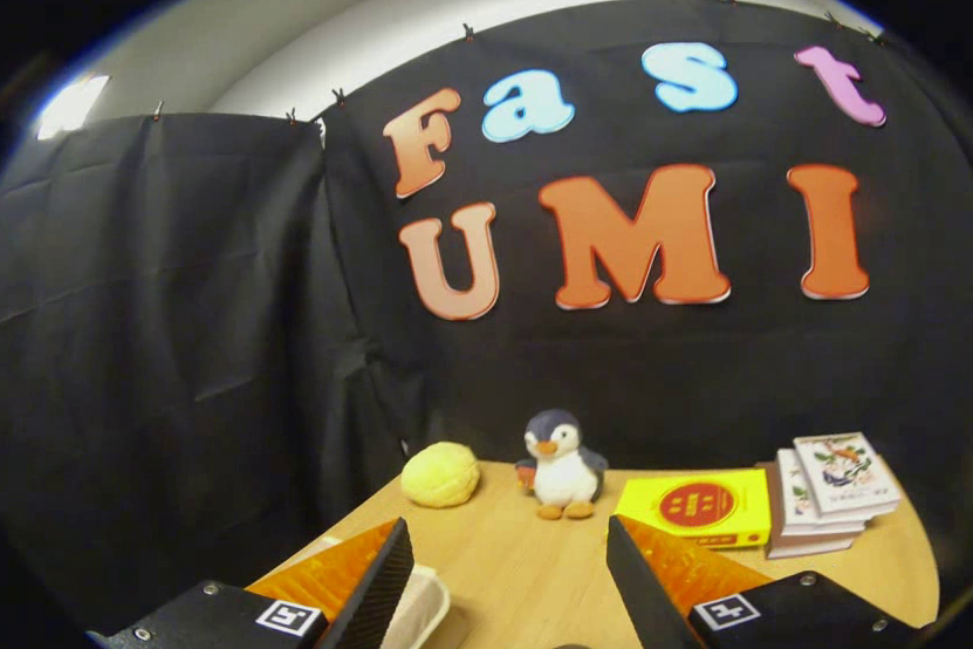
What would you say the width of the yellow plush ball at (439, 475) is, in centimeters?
16.8 cm
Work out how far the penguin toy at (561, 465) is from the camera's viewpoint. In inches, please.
26.5 in
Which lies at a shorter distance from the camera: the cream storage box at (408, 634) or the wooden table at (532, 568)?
The cream storage box
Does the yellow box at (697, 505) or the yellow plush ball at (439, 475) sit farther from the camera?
The yellow plush ball
